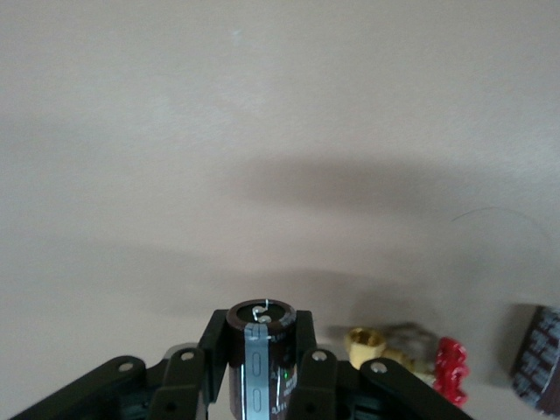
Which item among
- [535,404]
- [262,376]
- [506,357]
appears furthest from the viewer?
[506,357]

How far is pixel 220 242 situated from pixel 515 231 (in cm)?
19.6

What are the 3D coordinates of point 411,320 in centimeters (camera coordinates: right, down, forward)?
(9.0, 7.5, 23.5)

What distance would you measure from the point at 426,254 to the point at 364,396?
14.4 centimetres

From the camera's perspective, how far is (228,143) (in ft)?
0.733

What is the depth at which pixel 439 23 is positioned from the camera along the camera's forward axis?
0.202m

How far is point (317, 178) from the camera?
223 mm

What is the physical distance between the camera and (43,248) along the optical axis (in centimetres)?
24.6

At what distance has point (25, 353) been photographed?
0.859 feet

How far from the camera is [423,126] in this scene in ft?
0.699

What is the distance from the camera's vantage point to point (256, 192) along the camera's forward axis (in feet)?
0.748

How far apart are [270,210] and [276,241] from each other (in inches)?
0.87

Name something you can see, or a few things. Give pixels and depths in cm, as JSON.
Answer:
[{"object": "dark brown capacitor", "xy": [261, 359], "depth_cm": 13.2}]

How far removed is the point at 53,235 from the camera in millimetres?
243

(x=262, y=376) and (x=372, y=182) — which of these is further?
(x=372, y=182)

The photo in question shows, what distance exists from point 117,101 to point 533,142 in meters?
0.268

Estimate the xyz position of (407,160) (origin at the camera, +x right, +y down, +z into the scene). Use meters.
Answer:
(0.080, -0.034, 0.218)
